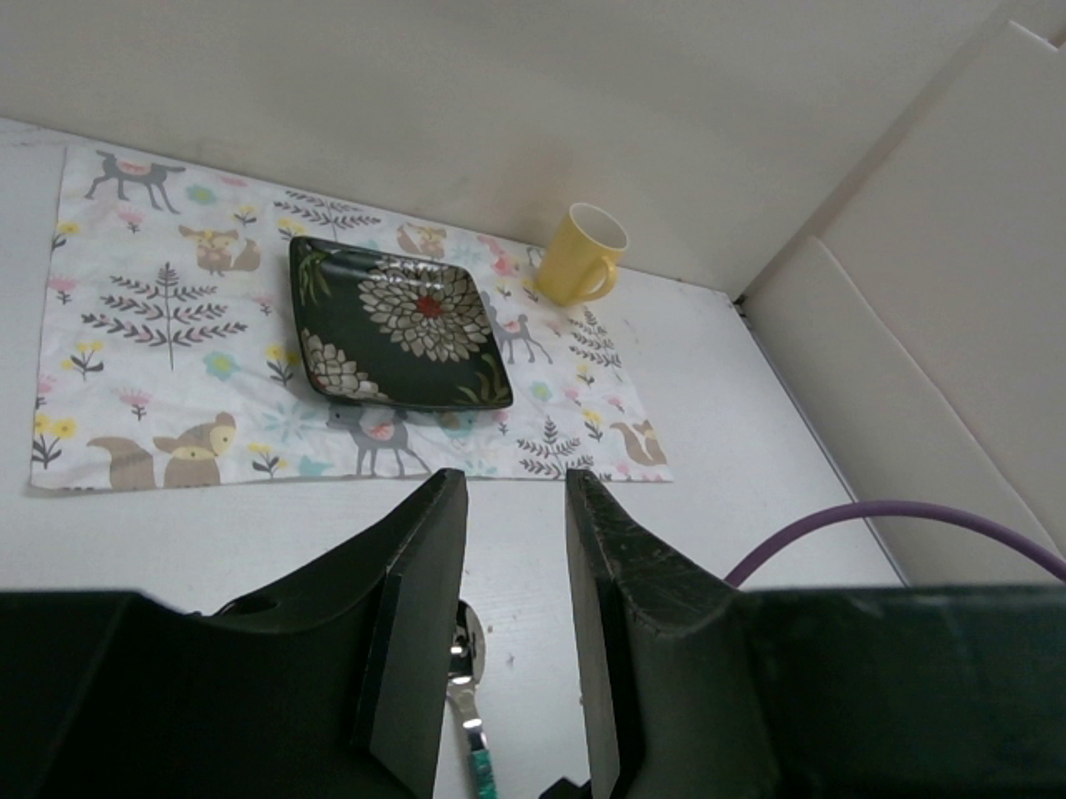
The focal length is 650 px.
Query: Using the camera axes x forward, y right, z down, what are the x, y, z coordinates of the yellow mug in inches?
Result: (29.1, 1.8, -6.3)
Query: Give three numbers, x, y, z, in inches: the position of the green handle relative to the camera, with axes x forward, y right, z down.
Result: (16.2, -1.5, 8.7)
